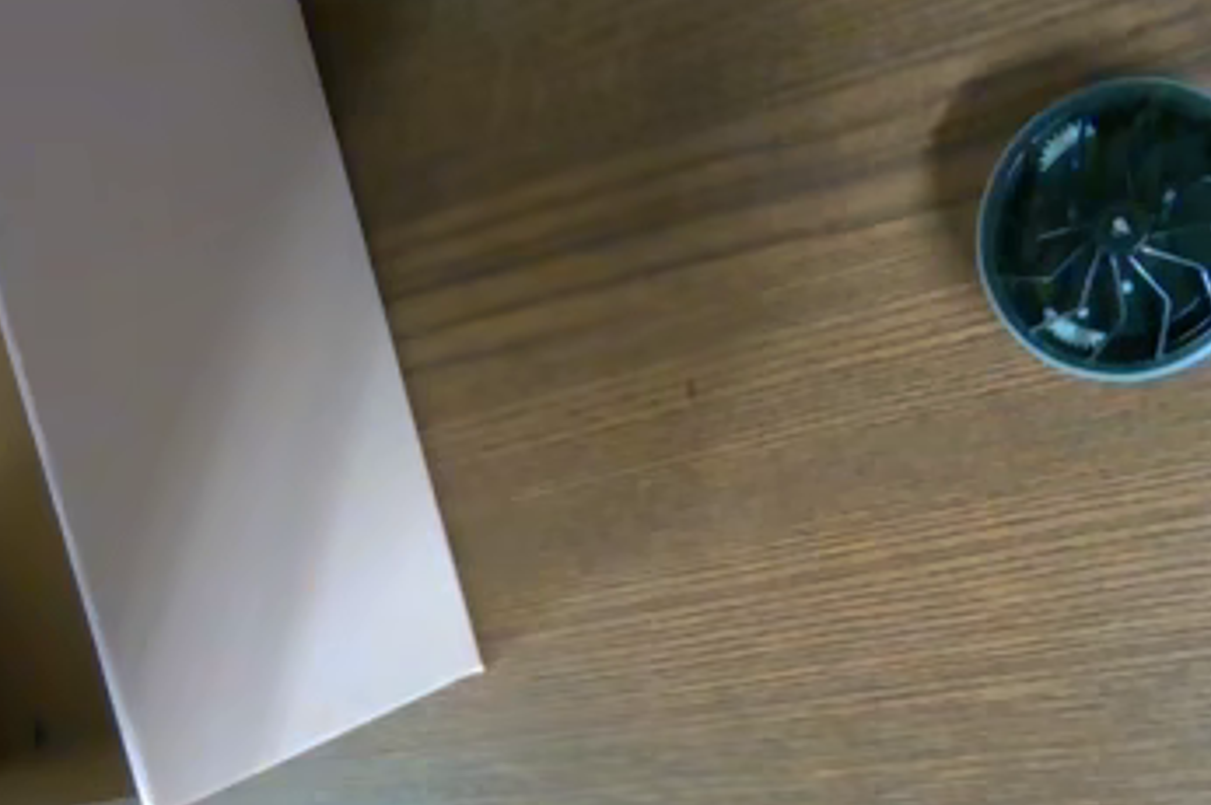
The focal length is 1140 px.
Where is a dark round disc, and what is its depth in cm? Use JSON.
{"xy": [1132, 225], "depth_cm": 19.7}
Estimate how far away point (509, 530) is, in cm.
28.5
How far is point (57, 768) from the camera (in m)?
0.282
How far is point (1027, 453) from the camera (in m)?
0.238
